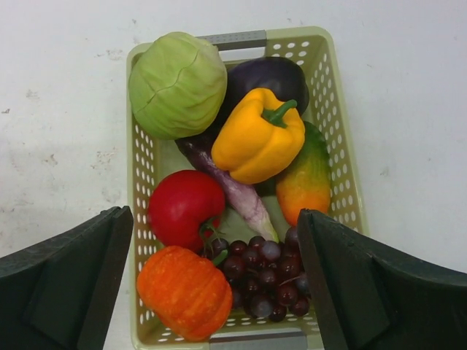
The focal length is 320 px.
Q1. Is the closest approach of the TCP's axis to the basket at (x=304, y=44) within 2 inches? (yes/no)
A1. no

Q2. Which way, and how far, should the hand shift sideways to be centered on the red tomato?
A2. Something like 1.0 inches left.

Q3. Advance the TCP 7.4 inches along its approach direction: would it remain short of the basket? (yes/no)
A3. yes

